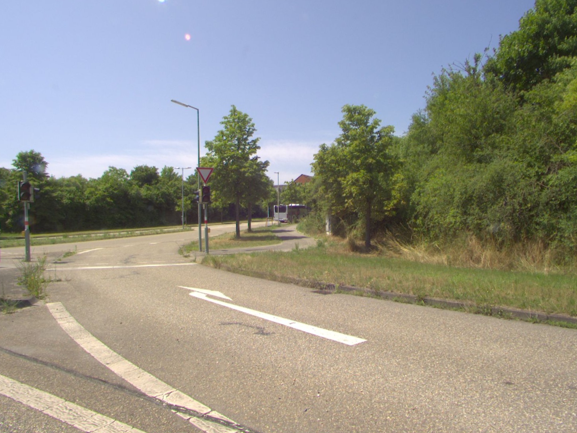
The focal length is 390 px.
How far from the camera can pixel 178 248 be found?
23.4 m

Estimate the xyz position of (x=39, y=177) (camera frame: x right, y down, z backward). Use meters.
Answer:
(-34.35, -5.13, -53.19)

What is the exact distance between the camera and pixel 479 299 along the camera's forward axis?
6874 mm

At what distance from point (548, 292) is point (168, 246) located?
21.9 m

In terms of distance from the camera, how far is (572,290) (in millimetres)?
7545

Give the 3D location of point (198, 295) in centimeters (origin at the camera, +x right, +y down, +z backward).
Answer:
(-192, 160, -818)

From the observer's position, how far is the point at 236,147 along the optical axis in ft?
97.6

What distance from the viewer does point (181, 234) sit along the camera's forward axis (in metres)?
38.0

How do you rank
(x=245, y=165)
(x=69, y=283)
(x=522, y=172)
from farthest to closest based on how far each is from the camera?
(x=245, y=165) > (x=522, y=172) > (x=69, y=283)

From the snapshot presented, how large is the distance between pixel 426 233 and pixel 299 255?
517 centimetres

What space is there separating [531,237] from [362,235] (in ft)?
30.6

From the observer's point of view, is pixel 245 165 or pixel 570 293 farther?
pixel 245 165

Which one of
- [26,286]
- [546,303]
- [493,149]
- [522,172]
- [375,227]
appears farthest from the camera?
[375,227]

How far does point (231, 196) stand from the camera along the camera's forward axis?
27167 millimetres

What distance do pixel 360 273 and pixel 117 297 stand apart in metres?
5.79

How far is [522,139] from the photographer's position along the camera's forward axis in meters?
14.3

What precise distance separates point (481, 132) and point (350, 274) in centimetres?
945

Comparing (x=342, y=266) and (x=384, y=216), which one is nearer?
(x=342, y=266)

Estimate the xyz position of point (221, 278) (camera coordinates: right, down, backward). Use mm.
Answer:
(-1894, 1662, -10883)

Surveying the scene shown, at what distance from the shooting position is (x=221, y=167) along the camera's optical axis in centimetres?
2940

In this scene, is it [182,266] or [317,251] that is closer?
[182,266]

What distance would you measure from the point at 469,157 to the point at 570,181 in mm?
5839

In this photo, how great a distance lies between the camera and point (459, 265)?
1347cm
